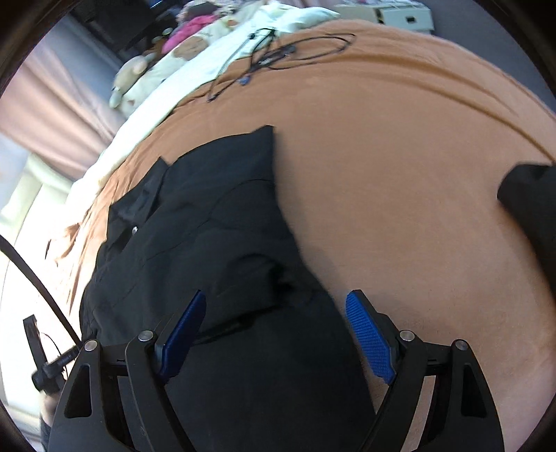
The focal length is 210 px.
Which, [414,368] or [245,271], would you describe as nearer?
[414,368]

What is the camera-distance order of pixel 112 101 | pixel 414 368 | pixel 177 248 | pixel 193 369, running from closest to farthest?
pixel 414 368 → pixel 193 369 → pixel 177 248 → pixel 112 101

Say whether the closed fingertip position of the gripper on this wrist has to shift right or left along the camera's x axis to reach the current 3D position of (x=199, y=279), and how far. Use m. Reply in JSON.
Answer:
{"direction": "left", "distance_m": 0.058}

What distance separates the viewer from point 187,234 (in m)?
0.181

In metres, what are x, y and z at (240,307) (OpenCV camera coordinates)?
(-0.022, 0.046, 0.133)

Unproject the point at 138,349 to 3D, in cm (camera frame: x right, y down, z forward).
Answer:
(-4.8, 4.0, 5.7)

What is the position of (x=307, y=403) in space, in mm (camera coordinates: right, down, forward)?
(18, 93, 94)

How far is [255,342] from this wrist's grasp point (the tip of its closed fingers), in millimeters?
34

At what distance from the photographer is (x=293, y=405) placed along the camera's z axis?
0.315 feet

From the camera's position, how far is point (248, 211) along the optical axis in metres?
0.168

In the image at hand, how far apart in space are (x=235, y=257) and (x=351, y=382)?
110 mm

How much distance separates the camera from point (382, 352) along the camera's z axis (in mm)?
63

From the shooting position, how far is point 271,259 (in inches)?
5.63

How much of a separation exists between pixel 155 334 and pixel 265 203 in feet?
0.408

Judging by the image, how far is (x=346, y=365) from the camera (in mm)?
102

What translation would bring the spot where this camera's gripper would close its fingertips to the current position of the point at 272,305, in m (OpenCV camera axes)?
(-0.003, 0.007, 0.004)

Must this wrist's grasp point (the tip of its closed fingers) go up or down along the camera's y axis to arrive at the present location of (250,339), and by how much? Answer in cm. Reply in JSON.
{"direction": "down", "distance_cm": 3.0}

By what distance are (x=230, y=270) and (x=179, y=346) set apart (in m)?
0.080

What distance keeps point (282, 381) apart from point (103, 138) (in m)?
1.492

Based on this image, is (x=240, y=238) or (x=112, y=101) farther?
(x=112, y=101)

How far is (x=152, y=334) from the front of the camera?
67 mm

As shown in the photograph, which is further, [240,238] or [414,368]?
[240,238]

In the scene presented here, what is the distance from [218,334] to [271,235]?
80 millimetres

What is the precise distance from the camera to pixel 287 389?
0.103 m

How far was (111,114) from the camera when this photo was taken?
83.8 centimetres

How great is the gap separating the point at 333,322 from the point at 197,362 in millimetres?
100

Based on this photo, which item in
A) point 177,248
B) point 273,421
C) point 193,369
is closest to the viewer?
point 273,421
